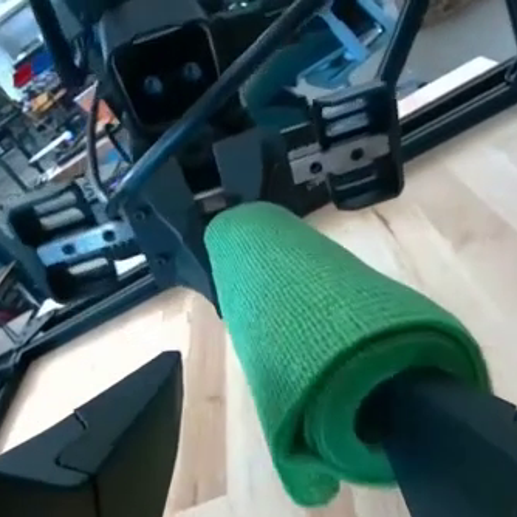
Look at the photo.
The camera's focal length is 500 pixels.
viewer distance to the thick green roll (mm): 89
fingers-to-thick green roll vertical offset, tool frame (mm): 17 up
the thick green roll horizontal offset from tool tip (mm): 7 right
